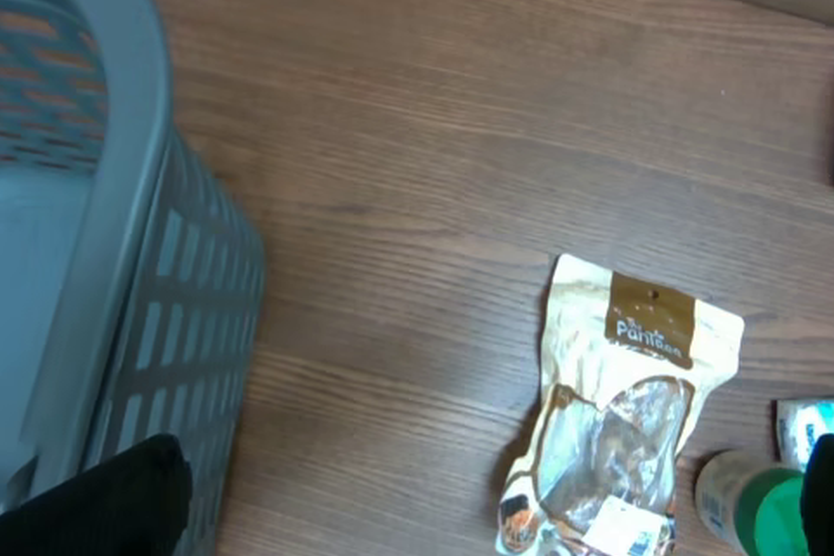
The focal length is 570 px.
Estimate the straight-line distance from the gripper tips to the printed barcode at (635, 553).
35.4cm.
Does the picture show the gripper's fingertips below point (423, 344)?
Yes.
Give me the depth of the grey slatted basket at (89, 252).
15.4cm.
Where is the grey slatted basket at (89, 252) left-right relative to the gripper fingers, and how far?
Left 10.4cm.
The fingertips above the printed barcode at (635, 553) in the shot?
Yes.
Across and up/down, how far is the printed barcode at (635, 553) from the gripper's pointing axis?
Right 11.7cm / down 27.4cm.
